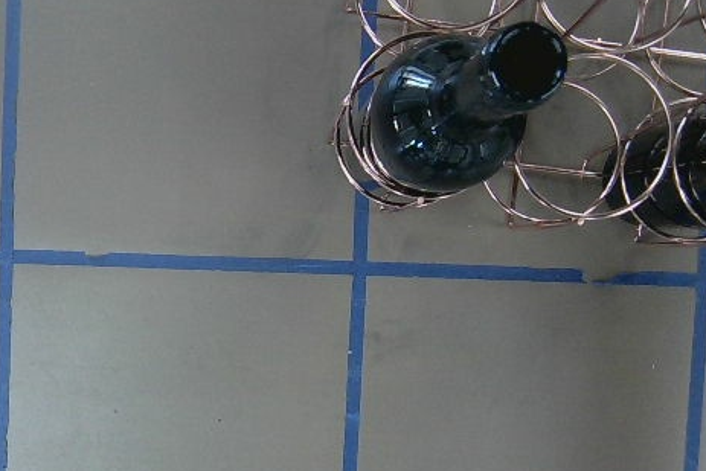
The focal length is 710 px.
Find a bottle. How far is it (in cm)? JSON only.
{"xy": [455, 95], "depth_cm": 28.0}
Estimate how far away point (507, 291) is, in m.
0.488
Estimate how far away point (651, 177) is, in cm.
40.4
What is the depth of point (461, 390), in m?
0.491
